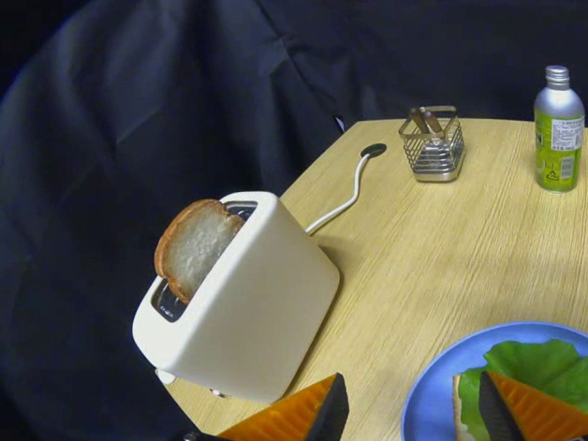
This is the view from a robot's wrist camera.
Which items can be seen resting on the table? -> Toaster with bread, wire basket, bottle, plate with greens
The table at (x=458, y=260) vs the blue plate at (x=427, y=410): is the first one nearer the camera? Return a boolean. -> false
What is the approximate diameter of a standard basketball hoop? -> A standard basketball hoop is about 46 centimetres (18 inches) in diameter.
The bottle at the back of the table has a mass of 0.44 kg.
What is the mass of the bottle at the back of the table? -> The bottle has a mass of 0.44 kg.
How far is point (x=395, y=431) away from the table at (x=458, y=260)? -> It comes to 23.7 centimetres.
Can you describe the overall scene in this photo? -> A light wooden table holds a white toaster with a slice of bread sticking out, a small wire basket and a green and silver bottle. A blue plate with leafy greens sits in the lower right, near the orange and black gripper fingers. Dark fabric hangs in the background.
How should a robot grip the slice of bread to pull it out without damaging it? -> Gently, by its exposed top edge
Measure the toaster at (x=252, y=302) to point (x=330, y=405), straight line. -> About 18.6 centimetres, straight-line.
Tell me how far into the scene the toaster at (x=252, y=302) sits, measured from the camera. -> 28.5 centimetres from the camera.
